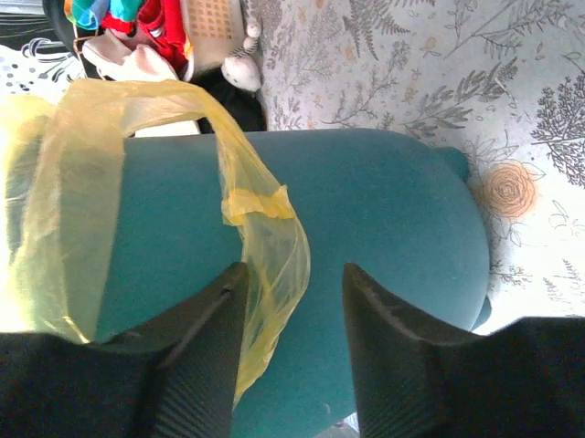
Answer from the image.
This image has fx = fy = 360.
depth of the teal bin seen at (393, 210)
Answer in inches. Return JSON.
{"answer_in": 7.7}
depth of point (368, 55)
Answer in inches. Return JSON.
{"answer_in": 13.3}
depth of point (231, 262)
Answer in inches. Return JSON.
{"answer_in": 5.7}
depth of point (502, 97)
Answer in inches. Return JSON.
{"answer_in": 9.2}
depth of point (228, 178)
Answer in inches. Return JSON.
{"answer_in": 5.9}
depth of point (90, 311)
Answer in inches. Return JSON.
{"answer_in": 4.6}
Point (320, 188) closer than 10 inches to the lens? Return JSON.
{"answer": true}
